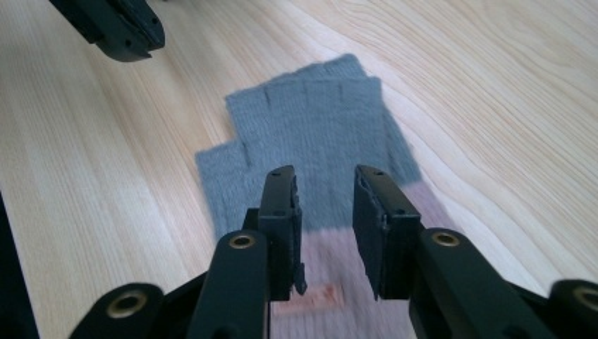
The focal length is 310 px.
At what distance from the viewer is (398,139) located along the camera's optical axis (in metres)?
0.19

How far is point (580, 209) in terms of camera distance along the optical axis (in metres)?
0.17

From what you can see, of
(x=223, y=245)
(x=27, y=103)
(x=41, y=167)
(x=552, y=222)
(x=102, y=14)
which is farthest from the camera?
(x=27, y=103)

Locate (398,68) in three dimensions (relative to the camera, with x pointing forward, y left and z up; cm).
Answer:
(21.0, -6.9, 6.9)

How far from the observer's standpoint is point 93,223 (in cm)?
18.4

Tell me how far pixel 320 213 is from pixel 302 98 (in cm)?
7.4

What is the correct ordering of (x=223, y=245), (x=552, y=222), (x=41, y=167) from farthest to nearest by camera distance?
(x=41, y=167) > (x=552, y=222) > (x=223, y=245)

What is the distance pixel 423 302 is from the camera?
0.07m

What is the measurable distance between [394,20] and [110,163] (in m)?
0.22

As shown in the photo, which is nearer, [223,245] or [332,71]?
[223,245]

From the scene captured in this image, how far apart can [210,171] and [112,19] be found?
0.09 metres

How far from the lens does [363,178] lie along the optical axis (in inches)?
3.64

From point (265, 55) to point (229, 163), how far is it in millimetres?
88

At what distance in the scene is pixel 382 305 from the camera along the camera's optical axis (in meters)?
0.16

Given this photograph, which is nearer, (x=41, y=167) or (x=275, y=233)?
(x=275, y=233)

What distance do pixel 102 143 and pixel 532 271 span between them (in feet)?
0.88

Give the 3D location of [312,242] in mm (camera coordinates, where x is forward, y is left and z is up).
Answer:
(170, -8, -40)

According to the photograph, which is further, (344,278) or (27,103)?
(27,103)

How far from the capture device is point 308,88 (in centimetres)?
19.7

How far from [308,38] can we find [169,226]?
0.16 metres

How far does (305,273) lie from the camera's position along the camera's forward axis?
0.540 feet

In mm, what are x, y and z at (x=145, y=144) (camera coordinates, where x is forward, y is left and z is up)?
(201, 100, 16)

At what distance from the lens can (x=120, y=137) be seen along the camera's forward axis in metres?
0.20
